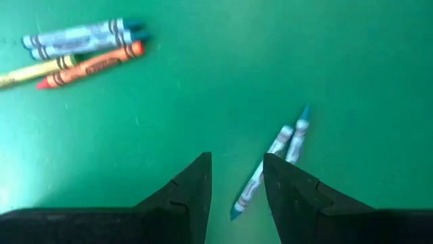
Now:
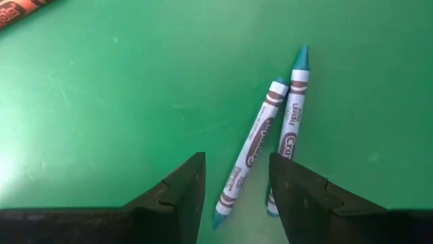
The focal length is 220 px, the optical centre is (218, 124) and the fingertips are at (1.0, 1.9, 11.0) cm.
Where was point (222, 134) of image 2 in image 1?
[243, 157]
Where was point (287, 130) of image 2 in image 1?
[289, 159]
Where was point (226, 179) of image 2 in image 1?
[244, 187]
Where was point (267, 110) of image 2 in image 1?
[277, 145]
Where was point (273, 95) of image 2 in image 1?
[282, 136]
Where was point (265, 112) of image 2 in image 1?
[276, 147]
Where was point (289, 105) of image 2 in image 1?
[292, 144]
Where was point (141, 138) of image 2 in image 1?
[186, 154]
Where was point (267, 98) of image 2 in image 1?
[278, 137]
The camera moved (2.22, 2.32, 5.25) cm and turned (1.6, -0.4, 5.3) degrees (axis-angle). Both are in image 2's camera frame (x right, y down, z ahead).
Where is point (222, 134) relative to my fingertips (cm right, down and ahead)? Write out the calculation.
Same point in image 1: (243, 157)
Lens distortion: small
Corrected for the turn = (243, 157) rotated by (-1.6, 0.4, -5.3) degrees = (248, 161)
Parallax in y = 161 - 134 = 27 px
Pixels from centre = 161 - 124 = 37 px
Depth = (focal length * move down - pixels from centre * move ahead) / parallax = (220 * 2.32 - 37 * 5.25) / 27 = (510.4 - 194.25) / 27 = 316.15 / 27 = 11.7 cm
Right of the camera = (x - centre x) * depth / focal length = (222 - 218) * 11.7 / 220 = 0.2 cm
Down from the camera = (y - centre y) * depth / focal length = (134 - 124) * 11.7 / 220 = 0.5 cm
Offset = (right, down, depth) - fingertips = (0.2, 0.5, 11.7) - (1.0, 1.9, 11.0) = (-0.8, -1.4, 0.7) cm
Between the fingers? maybe
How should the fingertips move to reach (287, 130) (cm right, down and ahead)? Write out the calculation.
Same point in image 1: (289, 159)
Lens distortion: small
Corrected for the turn = (289, 159) rotated by (-1.6, 0.4, -5.3) degrees = (294, 159)
Parallax in y = 159 - 130 = 29 px
Pixels from centre = 159 - 124 = 35 px
Depth = (focal length * move down - pixels from centre * move ahead) / parallax = (220 * 2.32 - 35 * 5.25) / 29 = (510.4 - 183.75) / 29 = 326.65 / 29 = 11.3 cm
Right of the camera = (x - centre x) * depth / focal length = (287 - 218) * 11.3 / 220 = 3.5 cm
Down from the camera = (y - centre y) * depth / focal length = (130 - 124) * 11.3 / 220 = 0.3 cm
Offset = (right, down, depth) - fingertips = (3.5, 0.3, 11.3) - (1.0, 1.9, 11.0) = (2.5, -1.6, 0.3) cm
Between the fingers? maybe
